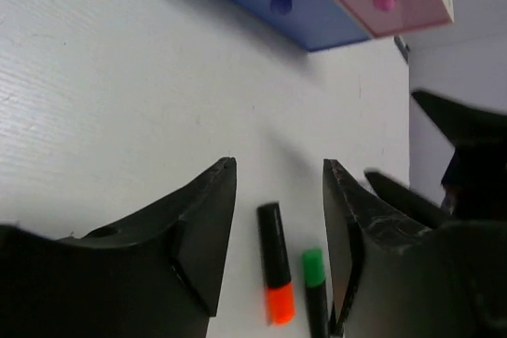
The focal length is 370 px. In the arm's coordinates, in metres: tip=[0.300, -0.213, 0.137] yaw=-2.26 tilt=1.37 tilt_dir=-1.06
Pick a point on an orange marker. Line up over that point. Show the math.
Orange marker: at (278, 280)
Where the gripper would land: (97, 181)
Error right in the picture ≈ 0.169 m
Error up in the picture ≈ -0.071 m
Picture right, in the arm's axes = (cos(yaw), sin(yaw)) = (cos(-2.26), sin(-2.26)) = (-0.636, -0.772)
Picture up, in the arm's axes = (-sin(yaw), cos(yaw)) = (0.772, -0.636)
Move = error right × picture right + error up × picture up = 0.169 × (-0.636, -0.772) + (-0.071) × (0.772, -0.636) = (-0.162, -0.085) m
New position = tip + move = (0.300, -0.213) + (-0.162, -0.085) = (0.138, -0.298) m
Length of the move = √((-0.162)² + (-0.085)²) = 0.183 m
Lined up already (within 0.02 m)? 0.183 ≥ 0.02, so no
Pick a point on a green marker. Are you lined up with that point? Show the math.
Green marker: at (313, 266)
Where the gripper would land: (97, 181)
Error right in the picture ≈ 0.232 m
Error up in the picture ≈ -0.065 m
Picture right, in the arm's axes = (cos(yaw), sin(yaw)) = (cos(-2.26), sin(-2.26)) = (-0.636, -0.772)
Picture up, in the arm's axes = (-sin(yaw), cos(yaw)) = (0.772, -0.636)
Move = error right × picture right + error up × picture up = 0.232 × (-0.636, -0.772) + (-0.065) × (0.772, -0.636) = (-0.198, -0.138) m
New position = tip + move = (0.300, -0.213) + (-0.198, -0.138) = (0.102, -0.351) m
Length of the move = √((-0.198)² + (-0.138)²) = 0.241 m
Lined up (within 0.02 m)? 0.241 ≥ 0.02, so no
